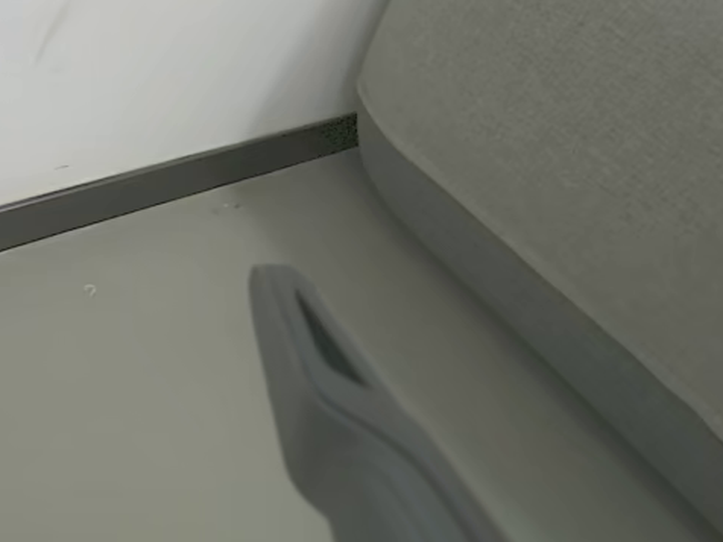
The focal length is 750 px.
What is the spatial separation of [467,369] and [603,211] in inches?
6.66

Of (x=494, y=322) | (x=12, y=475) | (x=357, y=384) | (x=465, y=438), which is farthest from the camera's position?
(x=494, y=322)

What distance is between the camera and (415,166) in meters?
0.597

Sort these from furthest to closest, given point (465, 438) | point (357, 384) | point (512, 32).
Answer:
point (465, 438)
point (512, 32)
point (357, 384)

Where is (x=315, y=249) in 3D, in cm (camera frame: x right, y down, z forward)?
(-3.8, -1.7, 63.9)

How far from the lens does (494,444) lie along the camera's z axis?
1.895 feet

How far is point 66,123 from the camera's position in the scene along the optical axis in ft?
1.573

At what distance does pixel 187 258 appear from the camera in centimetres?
58.2

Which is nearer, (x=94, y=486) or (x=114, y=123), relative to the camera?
(x=94, y=486)

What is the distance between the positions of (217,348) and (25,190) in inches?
7.14

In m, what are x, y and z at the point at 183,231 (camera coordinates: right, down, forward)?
(-0.141, -0.030, 0.600)

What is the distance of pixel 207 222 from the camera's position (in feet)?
2.022

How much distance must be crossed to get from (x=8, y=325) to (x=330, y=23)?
33.9 centimetres

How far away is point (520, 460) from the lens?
57.6cm

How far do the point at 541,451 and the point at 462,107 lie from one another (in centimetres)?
24.4

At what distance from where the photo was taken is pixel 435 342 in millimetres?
618

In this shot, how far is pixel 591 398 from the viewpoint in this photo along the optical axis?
1.928 feet

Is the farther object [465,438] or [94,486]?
[465,438]

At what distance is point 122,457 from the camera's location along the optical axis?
45.9 cm

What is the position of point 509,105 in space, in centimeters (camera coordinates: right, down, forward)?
(9.3, -10.8, 52.1)

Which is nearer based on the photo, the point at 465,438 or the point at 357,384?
the point at 357,384

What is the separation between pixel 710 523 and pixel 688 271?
0.696 ft

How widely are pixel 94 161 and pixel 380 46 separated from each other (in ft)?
0.775
